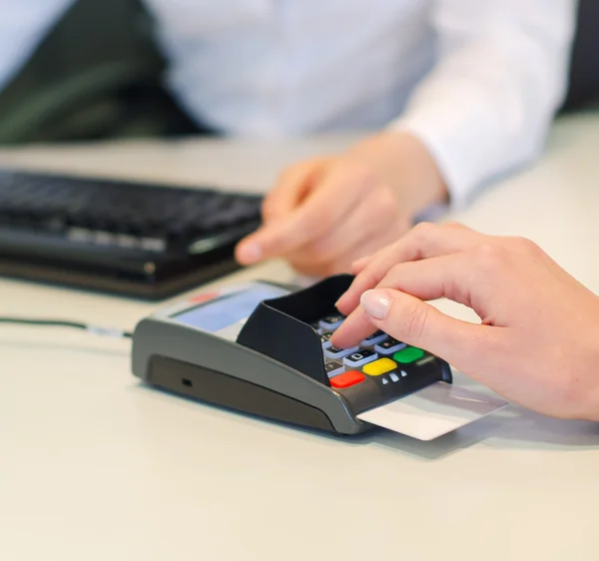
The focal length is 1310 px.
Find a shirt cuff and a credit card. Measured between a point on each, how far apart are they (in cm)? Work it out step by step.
Shirt cuff: at (442, 156), depth: about 90.2 cm
Credit card: at (434, 410), depth: about 55.4 cm
Offset in the image plane: about 14.6 cm
Depth offset = 90.2 - 55.4 = 34.8 cm
Distance = sqrt(offset in the image plane^2 + depth offset^2) = sqrt(14.6^2 + 34.8^2) = 37.7 cm
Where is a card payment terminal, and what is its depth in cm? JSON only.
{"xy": [279, 355], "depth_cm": 56.6}
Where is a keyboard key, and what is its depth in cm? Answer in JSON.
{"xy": [360, 358], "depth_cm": 57.1}
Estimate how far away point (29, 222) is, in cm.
79.4
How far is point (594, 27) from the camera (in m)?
1.25
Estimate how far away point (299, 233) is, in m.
0.72
